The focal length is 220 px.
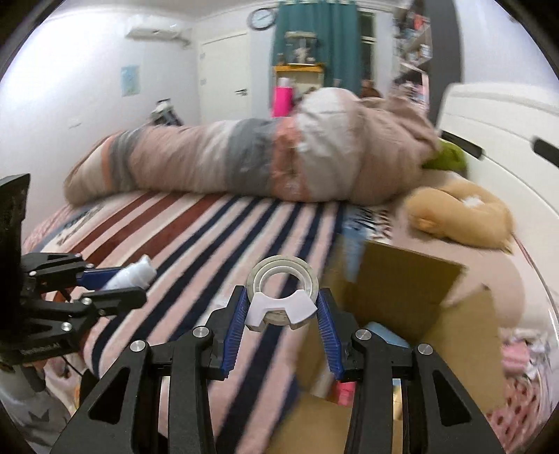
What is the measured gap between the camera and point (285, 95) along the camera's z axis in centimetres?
218.5

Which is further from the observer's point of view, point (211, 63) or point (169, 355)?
point (211, 63)

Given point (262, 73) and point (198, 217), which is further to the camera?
point (262, 73)

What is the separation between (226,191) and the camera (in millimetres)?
699

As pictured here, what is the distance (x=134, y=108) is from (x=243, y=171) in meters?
2.441

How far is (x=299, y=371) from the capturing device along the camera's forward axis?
0.464 feet

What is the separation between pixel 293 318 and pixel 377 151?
21.07 inches

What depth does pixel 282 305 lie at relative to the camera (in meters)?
0.111

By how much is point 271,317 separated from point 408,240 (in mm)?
441

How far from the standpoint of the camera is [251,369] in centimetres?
26.4

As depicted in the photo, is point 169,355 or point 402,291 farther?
point 402,291

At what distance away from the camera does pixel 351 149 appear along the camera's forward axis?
49.4 centimetres

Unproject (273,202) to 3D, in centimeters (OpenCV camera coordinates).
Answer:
(-2.2, -11.7, 68.2)

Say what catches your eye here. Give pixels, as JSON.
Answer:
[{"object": "tape dispenser", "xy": [282, 297]}]

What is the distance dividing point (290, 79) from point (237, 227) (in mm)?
2628

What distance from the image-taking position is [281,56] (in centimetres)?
201.3

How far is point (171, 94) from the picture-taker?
2.222 m

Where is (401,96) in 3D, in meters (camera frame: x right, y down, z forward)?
(0.369, -0.434, 0.470)
